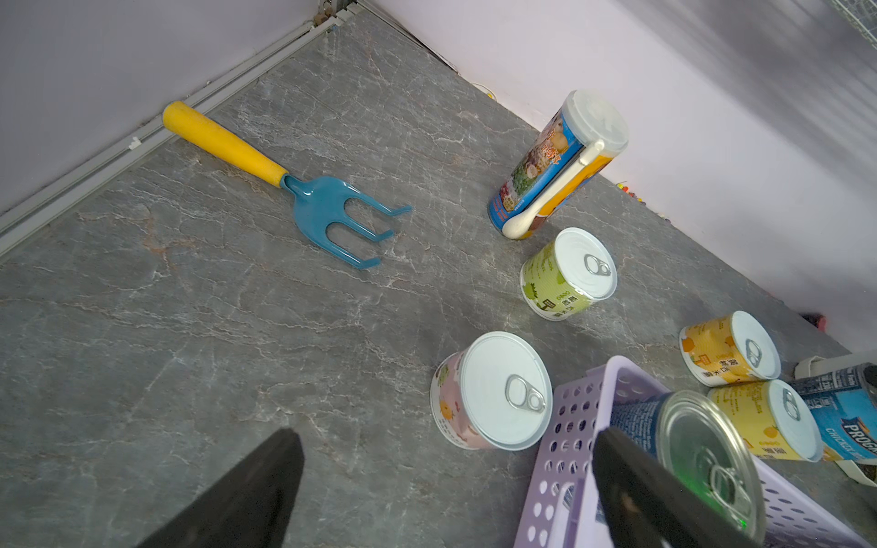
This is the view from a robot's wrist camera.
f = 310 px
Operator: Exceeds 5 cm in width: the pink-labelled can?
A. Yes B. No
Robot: A.
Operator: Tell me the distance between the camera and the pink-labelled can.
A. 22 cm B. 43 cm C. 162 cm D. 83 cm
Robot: A.
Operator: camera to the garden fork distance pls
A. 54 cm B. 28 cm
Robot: B.
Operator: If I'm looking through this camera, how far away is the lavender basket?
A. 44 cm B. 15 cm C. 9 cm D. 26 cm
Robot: D.
